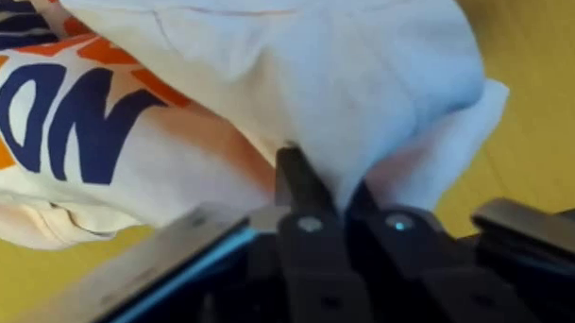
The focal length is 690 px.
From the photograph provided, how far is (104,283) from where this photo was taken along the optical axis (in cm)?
10.7

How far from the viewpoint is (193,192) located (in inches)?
7.06

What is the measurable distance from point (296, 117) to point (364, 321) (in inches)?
2.49

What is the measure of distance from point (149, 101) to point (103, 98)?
0.048ft

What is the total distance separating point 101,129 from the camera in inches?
7.45

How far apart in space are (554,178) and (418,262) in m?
0.235

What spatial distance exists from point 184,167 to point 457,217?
8.11 inches

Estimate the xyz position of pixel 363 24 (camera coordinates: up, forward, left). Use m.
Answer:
(0.031, 0.156, -0.016)

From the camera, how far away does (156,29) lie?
0.548ft

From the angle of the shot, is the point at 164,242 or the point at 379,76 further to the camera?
the point at 379,76

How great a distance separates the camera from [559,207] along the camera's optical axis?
342mm

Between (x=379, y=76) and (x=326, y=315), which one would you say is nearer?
(x=326, y=315)

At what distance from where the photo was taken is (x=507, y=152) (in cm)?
32.5

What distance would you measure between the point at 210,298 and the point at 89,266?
0.998 ft

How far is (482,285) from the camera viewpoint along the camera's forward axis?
106 mm

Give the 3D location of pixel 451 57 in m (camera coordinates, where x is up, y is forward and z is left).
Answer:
(0.024, 0.160, -0.036)

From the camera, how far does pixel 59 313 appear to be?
100 millimetres

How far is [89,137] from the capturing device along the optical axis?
0.626 feet

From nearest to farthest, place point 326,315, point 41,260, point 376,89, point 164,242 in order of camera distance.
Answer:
point 326,315 → point 164,242 → point 376,89 → point 41,260

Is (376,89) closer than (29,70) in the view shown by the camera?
Yes

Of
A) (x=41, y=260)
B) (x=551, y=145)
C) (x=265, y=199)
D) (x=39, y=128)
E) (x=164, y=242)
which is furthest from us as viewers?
(x=41, y=260)

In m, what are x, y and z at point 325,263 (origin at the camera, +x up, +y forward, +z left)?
(-0.016, 0.113, -0.006)
